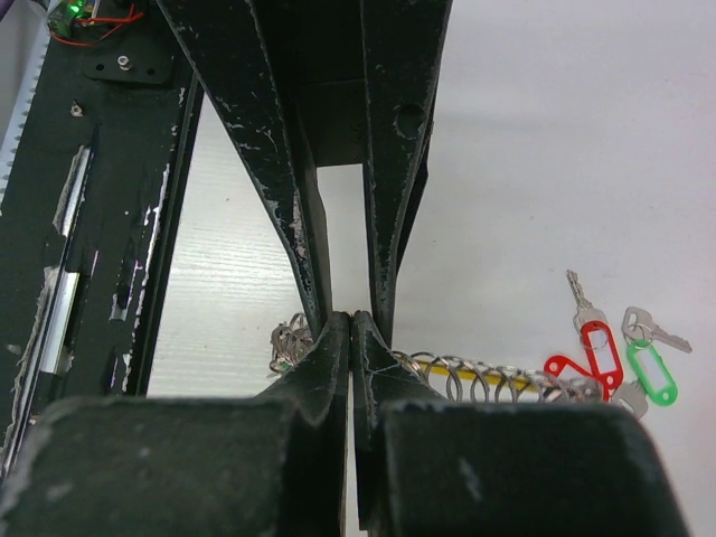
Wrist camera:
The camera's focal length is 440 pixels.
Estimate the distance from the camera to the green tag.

around 30.4cm

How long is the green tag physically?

around 4.9cm

